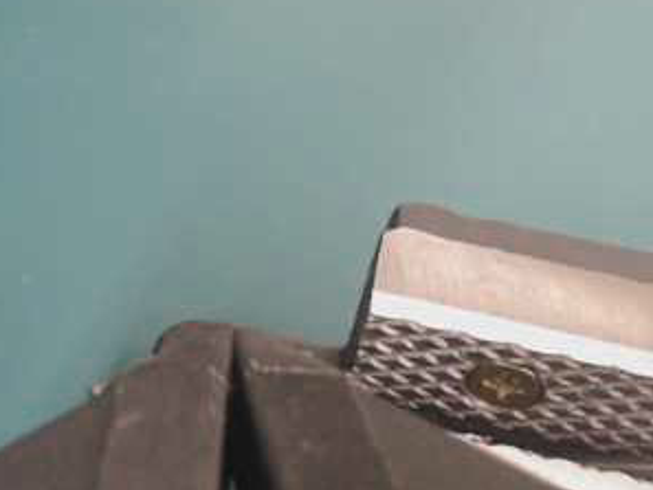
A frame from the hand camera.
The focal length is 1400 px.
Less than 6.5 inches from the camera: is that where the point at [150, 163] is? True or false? False
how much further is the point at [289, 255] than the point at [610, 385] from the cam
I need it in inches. 2.8 inches
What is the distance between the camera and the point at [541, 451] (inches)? 8.1 inches
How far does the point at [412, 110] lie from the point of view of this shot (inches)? 11.7 inches
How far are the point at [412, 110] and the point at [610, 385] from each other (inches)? 4.5 inches
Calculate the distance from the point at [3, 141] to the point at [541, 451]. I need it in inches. 4.9 inches
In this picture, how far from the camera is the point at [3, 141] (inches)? 10.7 inches
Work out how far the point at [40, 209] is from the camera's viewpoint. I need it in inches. 10.3 inches
